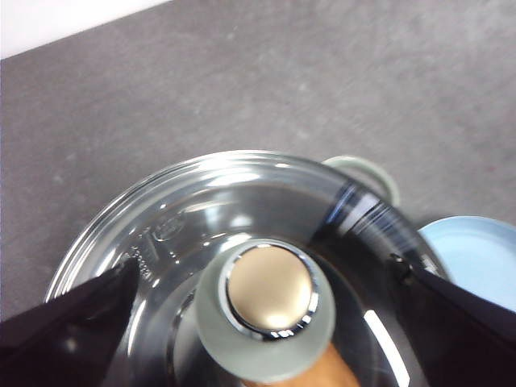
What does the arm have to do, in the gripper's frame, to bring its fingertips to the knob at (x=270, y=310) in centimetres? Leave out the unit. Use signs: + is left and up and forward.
(-0.3, -3.5, +2.1)
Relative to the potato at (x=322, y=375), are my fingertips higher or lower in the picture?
higher
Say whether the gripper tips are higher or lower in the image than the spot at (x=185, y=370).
higher
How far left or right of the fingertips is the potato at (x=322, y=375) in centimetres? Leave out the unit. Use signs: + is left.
-3.8
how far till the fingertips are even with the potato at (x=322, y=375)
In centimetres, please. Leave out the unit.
6.7
